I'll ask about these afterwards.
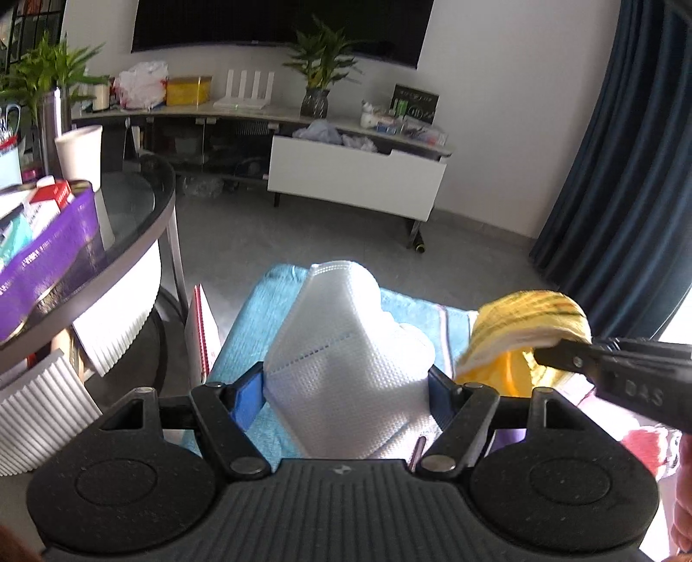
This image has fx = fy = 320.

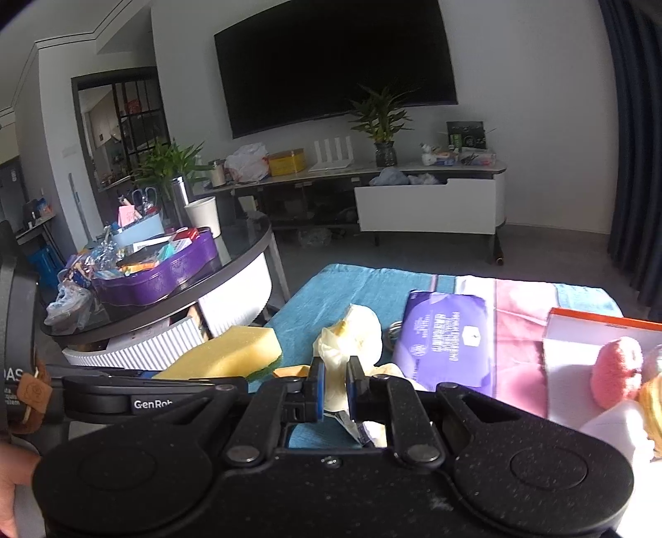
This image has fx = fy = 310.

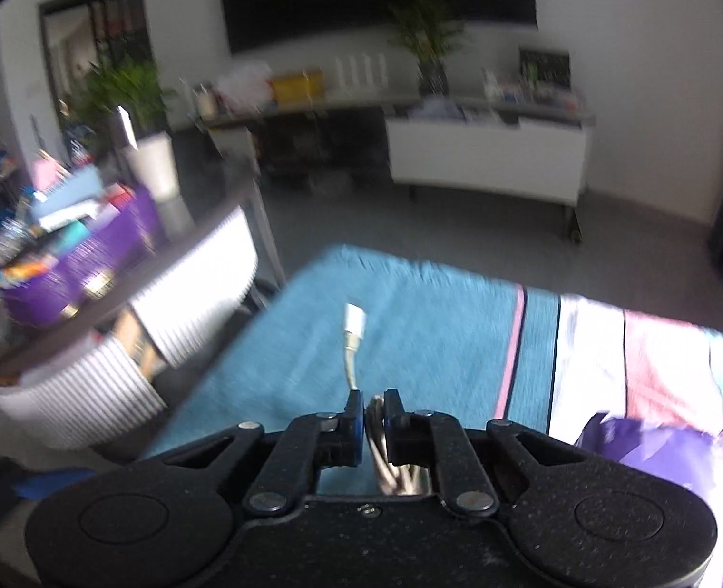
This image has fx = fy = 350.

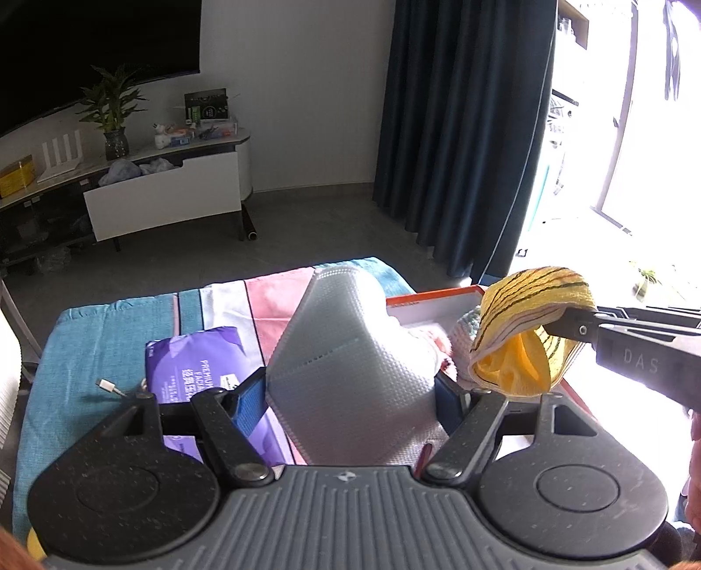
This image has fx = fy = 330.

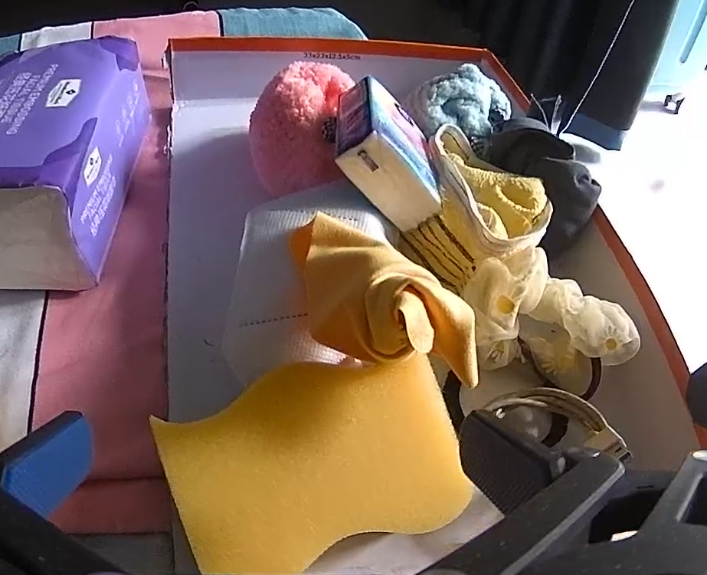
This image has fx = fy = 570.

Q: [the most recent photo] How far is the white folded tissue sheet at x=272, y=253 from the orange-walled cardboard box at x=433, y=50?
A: 9.1 inches
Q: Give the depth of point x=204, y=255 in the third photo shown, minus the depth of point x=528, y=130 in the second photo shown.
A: -24.9 inches
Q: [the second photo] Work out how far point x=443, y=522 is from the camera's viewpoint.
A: 1.4 inches
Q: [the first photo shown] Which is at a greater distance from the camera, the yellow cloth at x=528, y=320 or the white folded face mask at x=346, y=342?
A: the yellow cloth
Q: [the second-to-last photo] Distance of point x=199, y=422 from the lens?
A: 3.0 inches
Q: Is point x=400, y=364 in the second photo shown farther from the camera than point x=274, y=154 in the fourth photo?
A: no
